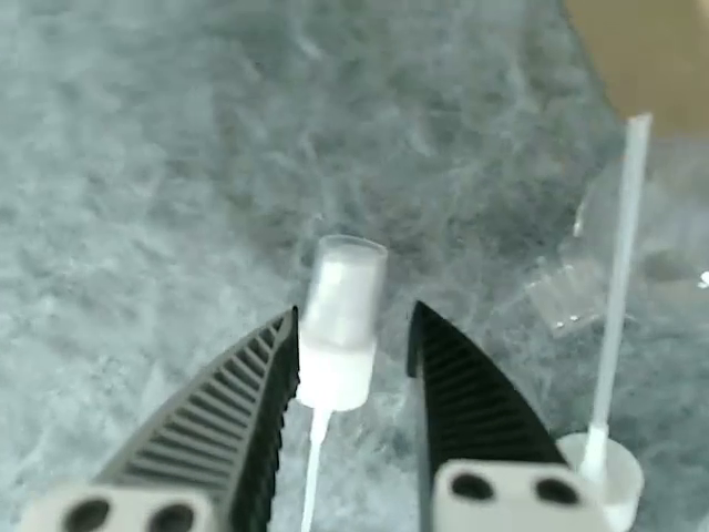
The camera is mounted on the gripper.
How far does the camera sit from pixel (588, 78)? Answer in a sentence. I'd estimate 130 mm.
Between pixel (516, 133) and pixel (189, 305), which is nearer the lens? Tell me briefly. Pixel (516, 133), by the look of it.
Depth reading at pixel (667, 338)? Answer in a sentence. The depth is 142 mm.
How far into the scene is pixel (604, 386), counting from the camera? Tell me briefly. About 150 mm.
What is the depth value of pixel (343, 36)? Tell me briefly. About 132 mm.
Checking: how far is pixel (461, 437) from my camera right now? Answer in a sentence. The camera is 88 mm from pixel (461, 437).
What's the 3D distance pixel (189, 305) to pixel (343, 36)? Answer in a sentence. My estimate is 92 mm.
